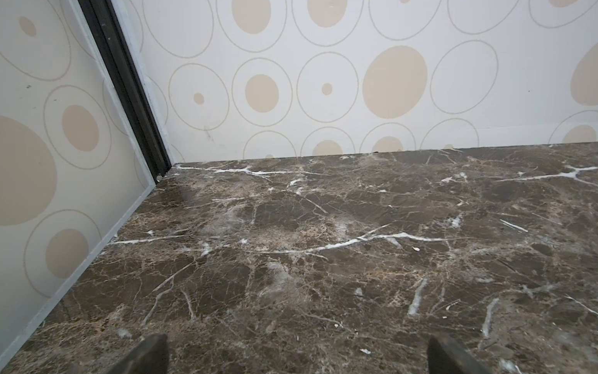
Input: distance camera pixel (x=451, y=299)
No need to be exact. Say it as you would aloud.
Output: Twenty-two centimetres.
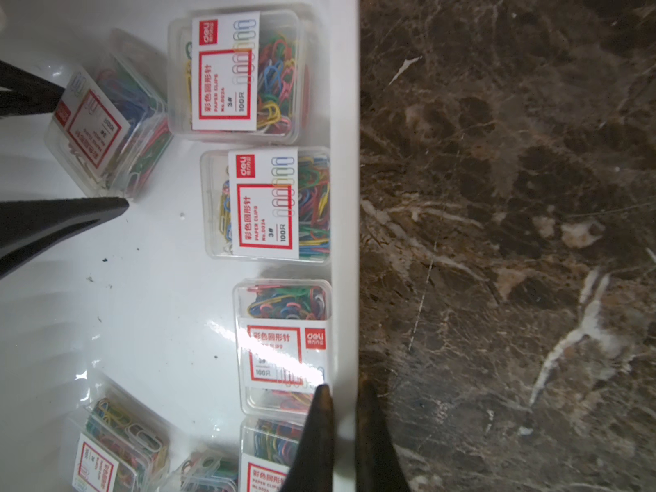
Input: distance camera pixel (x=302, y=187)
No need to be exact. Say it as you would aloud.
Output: Twelve centimetres.
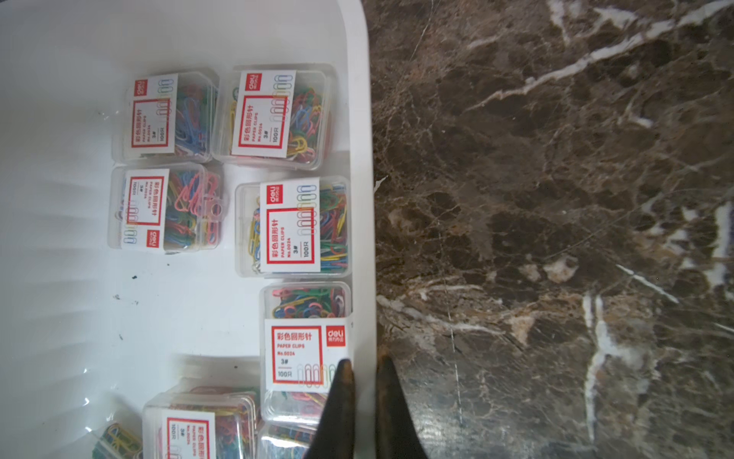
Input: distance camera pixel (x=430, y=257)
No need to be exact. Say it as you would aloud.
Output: Fifteen centimetres.
